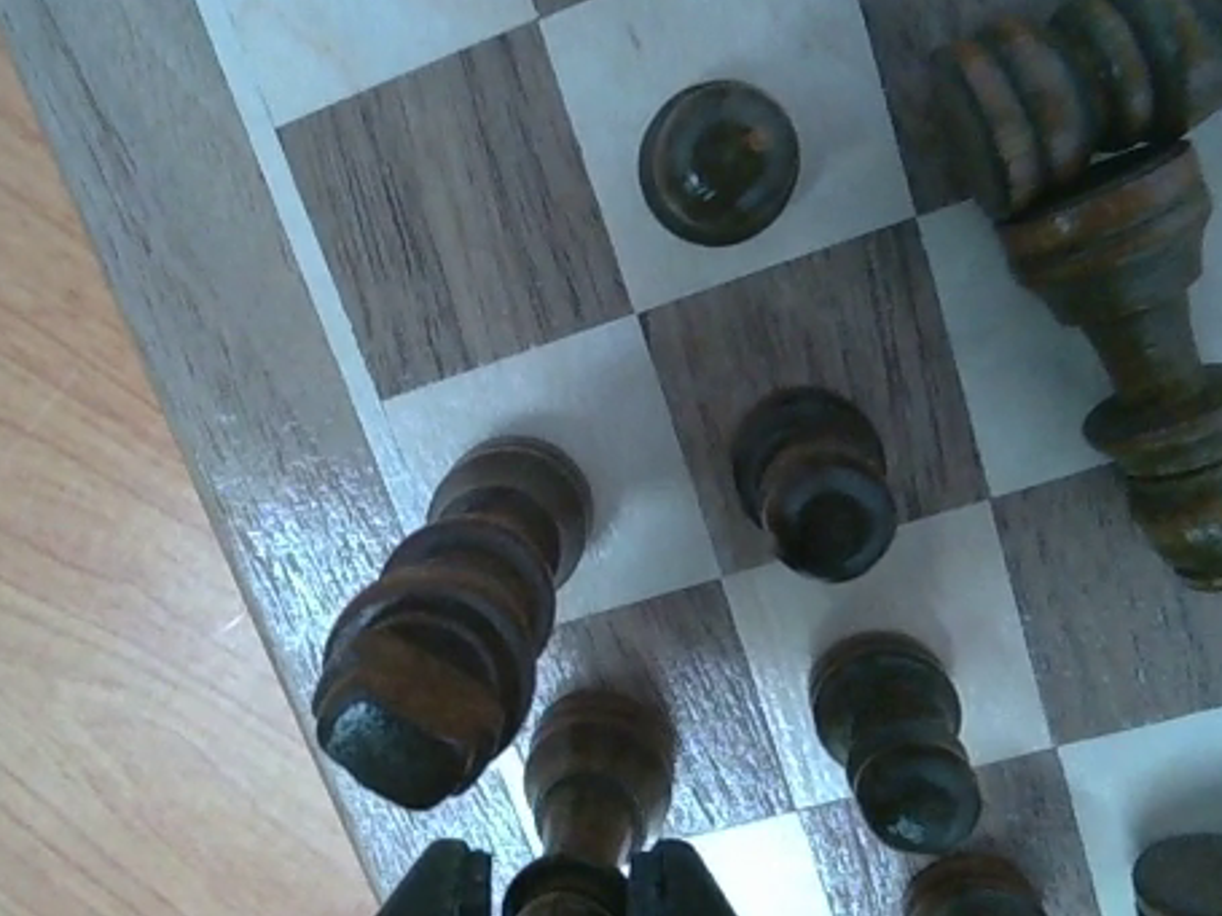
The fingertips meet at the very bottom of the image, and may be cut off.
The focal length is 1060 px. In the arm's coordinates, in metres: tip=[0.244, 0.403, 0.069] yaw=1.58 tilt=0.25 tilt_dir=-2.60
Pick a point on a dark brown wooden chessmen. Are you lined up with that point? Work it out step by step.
Dark brown wooden chessmen: at (597, 777)
Going straight down, the gripper lands at: (568, 882)
Offset right in the picture ~ 0.000 m
Offset up in the picture ~ 0.000 m
Picture right, in the arm's axes = (cos(yaw), sin(yaw)) = (cos(1.58), sin(1.58)) = (-0.009, 1.000)
Picture up, in the arm's axes = (-sin(yaw), cos(yaw)) = (-1.000, -0.009)
Move = offset right * picture right + offset up * picture up = 0.000 * (-0.009, 1.000) + 0.000 * (-1.000, -0.009) = (0.000, 0.000) m
New position = tip + move = (0.244, 0.403) + (0.000, 0.000) = (0.244, 0.403) m
Distance to move = sqrt(0.000**2 + 0.000**2) = 0.000 m
Lined up (within 0.02 m)? 0.000 < 0.02, so yes
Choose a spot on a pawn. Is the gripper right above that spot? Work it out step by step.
Pawn: at (884, 702)
Going straight down, the gripper lands at: (568, 882)
Offset right in the picture ~ 0.029 m
Offset up in the picture ~ 0.012 m
Picture right, in the arm's axes = (cos(yaw), sin(yaw)) = (cos(1.58), sin(1.58)) = (-0.009, 1.000)
Picture up, in the arm's axes = (-sin(yaw), cos(yaw)) = (-1.000, -0.009)
Move = offset right * picture right + offset up * picture up = 0.029 * (-0.009, 1.000) + 0.012 * (-1.000, -0.009) = (-0.012, 0.029) m
New position = tip + move = (0.244, 0.403) + (-0.012, 0.029) = (0.232, 0.432) m
Distance to move = sqrt((-0.012)**2 + 0.029**2) = 0.031 m
Lined up (within 0.02 m)? 0.031 >= 0.02, so no
